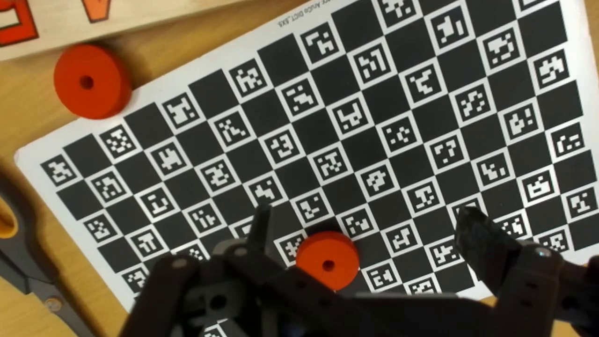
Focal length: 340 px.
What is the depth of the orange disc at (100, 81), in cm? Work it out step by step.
Real size ≈ 3.7 cm
Endpoints: (54, 81), (130, 81)
Size in pixels = 130 − 54 = 76 px
Depth = focal length × real size / size in pixels = 340 × 3.7 / 76 = 16.6 cm
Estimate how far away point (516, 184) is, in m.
0.19
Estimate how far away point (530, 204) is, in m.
0.19
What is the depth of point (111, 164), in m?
0.19
